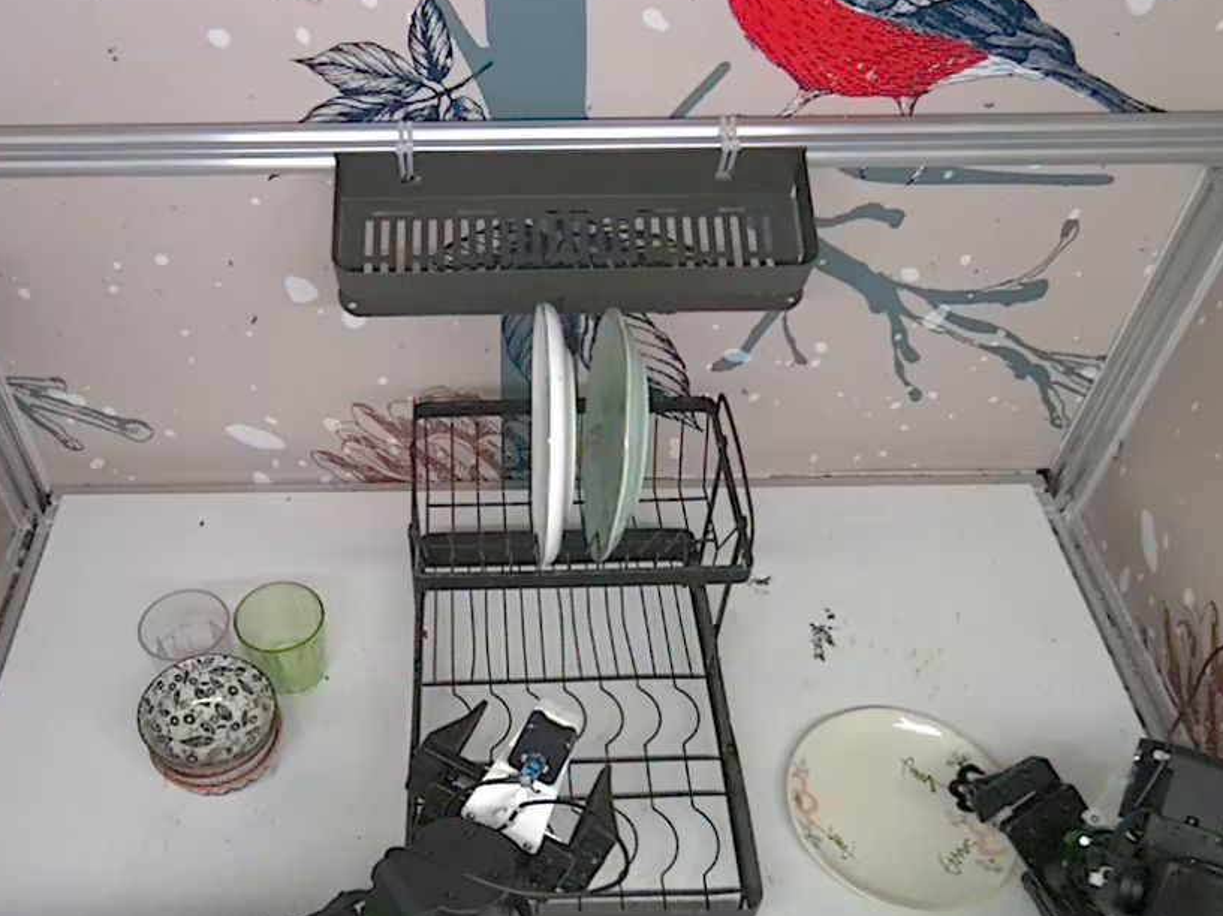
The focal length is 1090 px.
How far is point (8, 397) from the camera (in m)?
1.17
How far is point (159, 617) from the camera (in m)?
1.02
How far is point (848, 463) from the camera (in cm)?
126.8
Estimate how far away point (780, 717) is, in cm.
104.9
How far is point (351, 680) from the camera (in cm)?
107.5
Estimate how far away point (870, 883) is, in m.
0.91
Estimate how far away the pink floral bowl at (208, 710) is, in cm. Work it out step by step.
Edges: (208, 653), (208, 768)
Actual size: about 10.3 cm
Size in the image = 768 - 653 = 115 px
Distance = focal length * actual size / size in the image = 1090 * 10.3 / 115 = 97.6 cm
